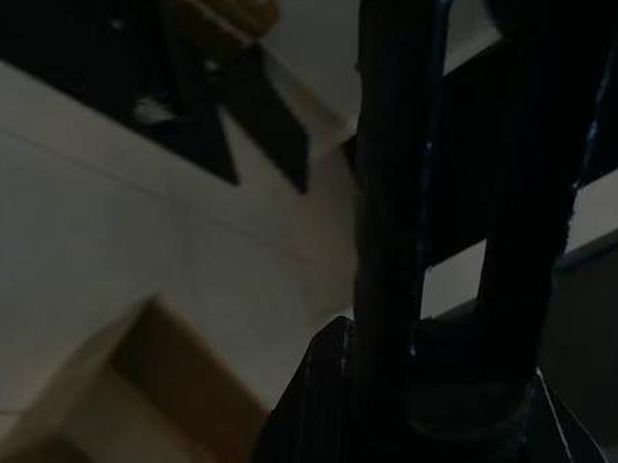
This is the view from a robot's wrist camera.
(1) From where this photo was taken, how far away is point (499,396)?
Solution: 0.062 m
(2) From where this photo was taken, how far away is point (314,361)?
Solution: 0.076 m
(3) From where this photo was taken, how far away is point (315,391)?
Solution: 0.068 m
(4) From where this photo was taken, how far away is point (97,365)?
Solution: 0.784 m
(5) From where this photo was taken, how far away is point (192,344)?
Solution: 0.905 m
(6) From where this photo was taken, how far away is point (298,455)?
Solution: 0.060 m
